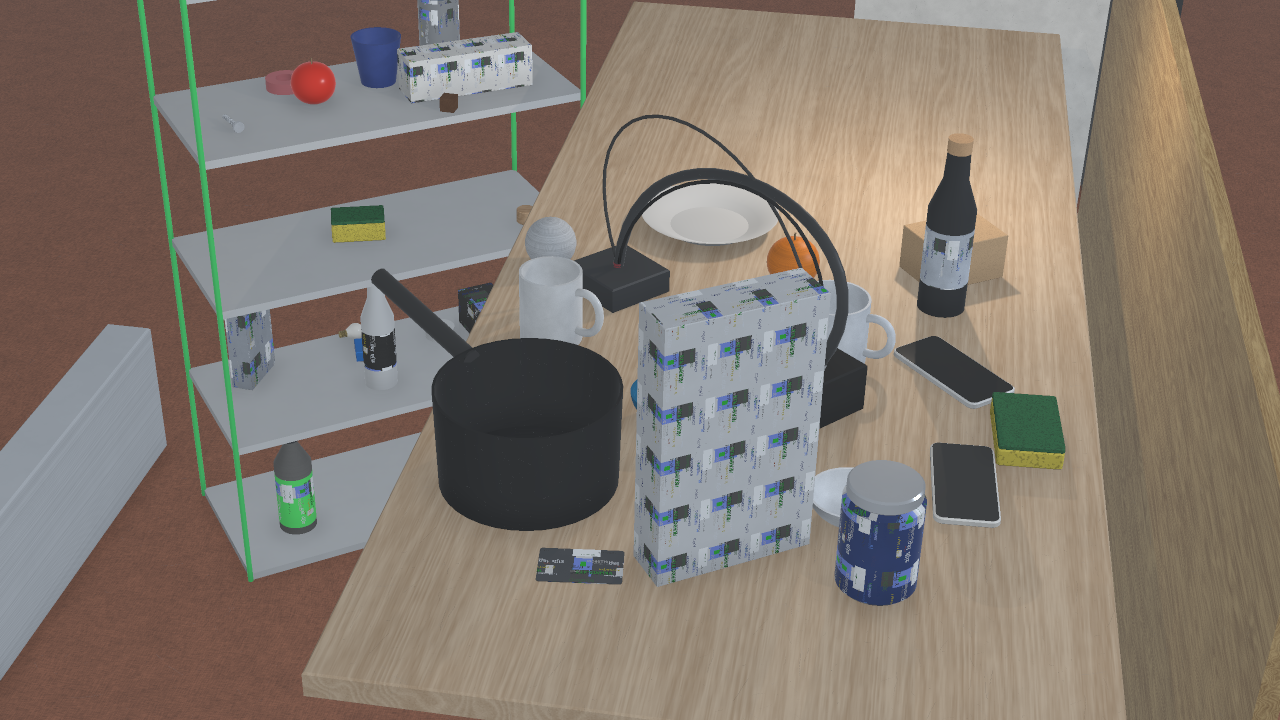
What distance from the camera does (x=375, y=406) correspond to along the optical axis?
322.1cm

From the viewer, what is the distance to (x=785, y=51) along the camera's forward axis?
3000 mm

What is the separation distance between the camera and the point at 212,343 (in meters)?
3.955

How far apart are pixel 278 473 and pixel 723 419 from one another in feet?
5.758

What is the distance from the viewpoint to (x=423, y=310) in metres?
1.966

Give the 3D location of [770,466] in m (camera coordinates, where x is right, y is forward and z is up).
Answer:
(0.128, 1.752, -0.104)

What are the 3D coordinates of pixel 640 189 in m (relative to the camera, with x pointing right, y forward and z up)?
(0.001, 2.534, 0.242)

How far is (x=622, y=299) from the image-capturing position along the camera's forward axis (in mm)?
2228

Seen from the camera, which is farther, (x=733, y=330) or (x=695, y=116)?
(x=695, y=116)

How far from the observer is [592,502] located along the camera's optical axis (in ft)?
6.092

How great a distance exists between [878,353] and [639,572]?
483 millimetres

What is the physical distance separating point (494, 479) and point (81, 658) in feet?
5.027

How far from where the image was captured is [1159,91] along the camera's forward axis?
2.392 m

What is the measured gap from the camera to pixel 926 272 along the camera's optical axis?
2.220m

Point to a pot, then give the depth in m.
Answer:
[520, 407], 1.987 m

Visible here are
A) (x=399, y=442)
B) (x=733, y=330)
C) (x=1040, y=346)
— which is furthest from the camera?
(x=399, y=442)

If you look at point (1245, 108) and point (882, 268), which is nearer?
point (882, 268)

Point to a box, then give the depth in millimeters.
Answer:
(728,423), 1700 millimeters

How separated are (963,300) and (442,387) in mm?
711
